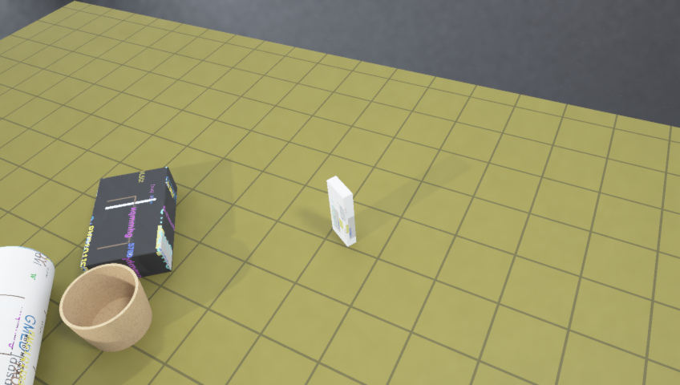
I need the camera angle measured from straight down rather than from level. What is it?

roughly 45 degrees

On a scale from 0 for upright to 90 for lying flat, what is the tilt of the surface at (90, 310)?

roughly 7 degrees

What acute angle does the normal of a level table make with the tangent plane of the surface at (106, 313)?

roughly 90 degrees

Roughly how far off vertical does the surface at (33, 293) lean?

roughly 23 degrees

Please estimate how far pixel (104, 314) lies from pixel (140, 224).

roughly 7.6 cm

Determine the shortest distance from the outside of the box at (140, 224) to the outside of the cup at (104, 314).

roughly 1.4 cm

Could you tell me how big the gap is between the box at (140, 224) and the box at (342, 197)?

roughly 13.8 cm

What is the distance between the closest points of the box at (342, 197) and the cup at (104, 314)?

roughly 15.5 cm

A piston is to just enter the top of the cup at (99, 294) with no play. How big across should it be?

roughly 5.0 cm

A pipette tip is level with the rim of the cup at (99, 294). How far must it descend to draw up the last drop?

roughly 3.7 cm

